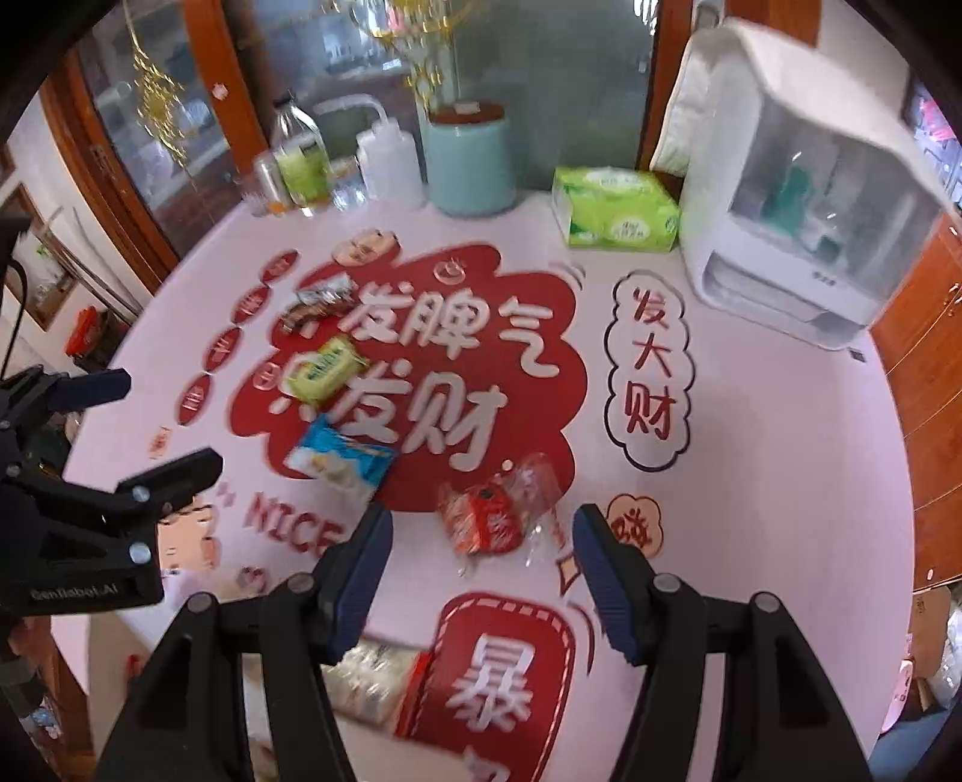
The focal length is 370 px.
Operator: Give the red snack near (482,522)'s coordinates in the camera frame, in millimeters, with axes x forward, y left, z up.
Robot: 214, 0, -65
Operator: How is the small wrapper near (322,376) positioned relative to the camera? Give its x, y, z in millimeters, where the axes are x forward, y left, z up.
Robot: 290, 136, 32
